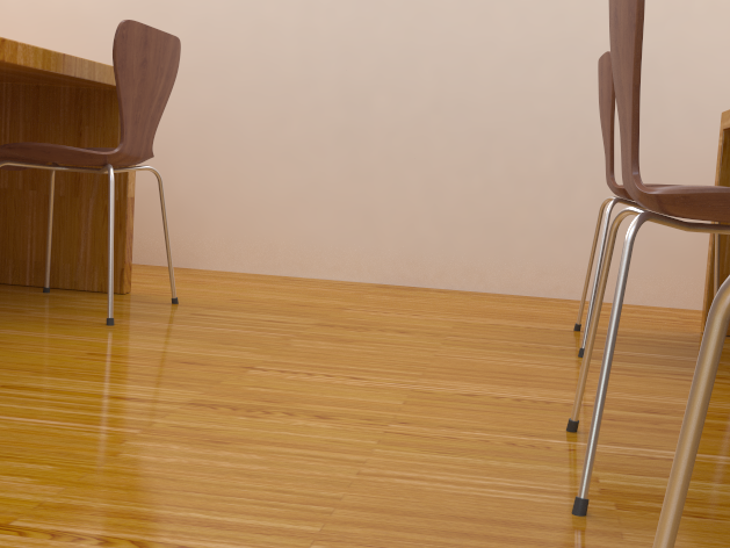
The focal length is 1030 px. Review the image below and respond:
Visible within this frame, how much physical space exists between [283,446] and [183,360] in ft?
2.01

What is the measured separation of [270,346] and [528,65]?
1608 millimetres

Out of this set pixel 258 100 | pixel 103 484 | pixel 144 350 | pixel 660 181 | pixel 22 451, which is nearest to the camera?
pixel 103 484

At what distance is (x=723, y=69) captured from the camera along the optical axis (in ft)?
10.7

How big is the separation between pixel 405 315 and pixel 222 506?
1654 mm

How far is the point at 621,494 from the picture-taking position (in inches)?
51.3

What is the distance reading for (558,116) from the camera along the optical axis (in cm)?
336

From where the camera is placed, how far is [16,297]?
2.69 meters

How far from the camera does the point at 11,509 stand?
114cm

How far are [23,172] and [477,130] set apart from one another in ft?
4.68

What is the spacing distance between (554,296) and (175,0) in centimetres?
163

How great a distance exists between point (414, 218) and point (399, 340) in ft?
3.77

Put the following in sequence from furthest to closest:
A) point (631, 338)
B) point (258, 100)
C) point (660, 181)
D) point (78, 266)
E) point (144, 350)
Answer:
point (258, 100)
point (660, 181)
point (78, 266)
point (631, 338)
point (144, 350)

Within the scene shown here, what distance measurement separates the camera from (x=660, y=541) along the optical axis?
0.61 meters

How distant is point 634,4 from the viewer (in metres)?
1.18

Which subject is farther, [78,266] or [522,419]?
[78,266]

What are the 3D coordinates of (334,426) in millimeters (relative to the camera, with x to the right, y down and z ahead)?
(-45, 231, 1564)

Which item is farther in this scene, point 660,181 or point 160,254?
point 160,254

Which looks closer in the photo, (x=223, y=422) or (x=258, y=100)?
(x=223, y=422)

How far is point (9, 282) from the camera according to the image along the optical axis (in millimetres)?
2922

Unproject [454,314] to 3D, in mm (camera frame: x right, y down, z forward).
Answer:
(252, 113, 2883)

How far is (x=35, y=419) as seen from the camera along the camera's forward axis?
1.51 meters

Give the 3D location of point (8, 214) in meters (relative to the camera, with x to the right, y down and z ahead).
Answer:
(-0.98, -0.17, 2.90)
